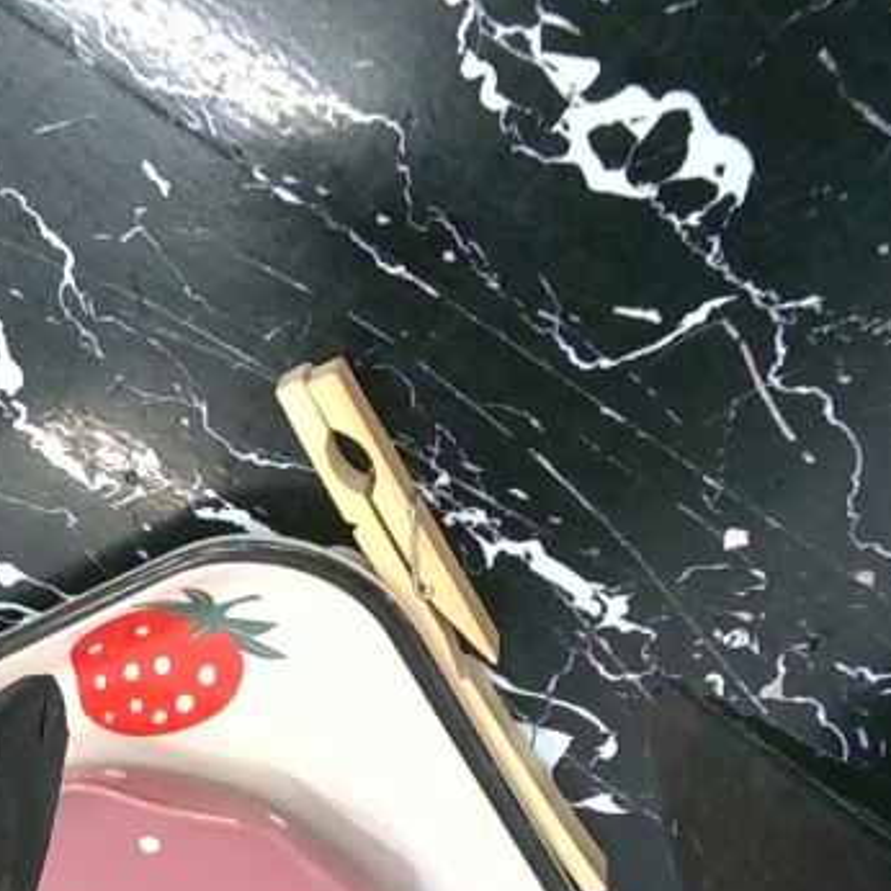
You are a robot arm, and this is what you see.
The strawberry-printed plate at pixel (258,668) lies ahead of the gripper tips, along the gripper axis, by 3.0 inches.
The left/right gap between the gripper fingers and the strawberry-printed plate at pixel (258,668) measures 1.0 inches to the left.
